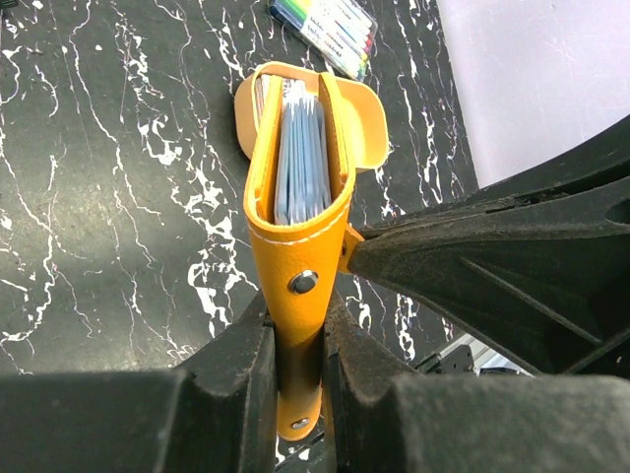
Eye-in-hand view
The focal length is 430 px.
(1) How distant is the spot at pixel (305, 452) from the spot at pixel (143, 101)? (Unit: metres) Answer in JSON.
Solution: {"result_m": 0.381}
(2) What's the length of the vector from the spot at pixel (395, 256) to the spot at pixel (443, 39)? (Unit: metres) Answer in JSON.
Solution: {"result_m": 0.686}
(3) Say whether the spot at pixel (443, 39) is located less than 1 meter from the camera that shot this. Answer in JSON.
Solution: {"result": true}
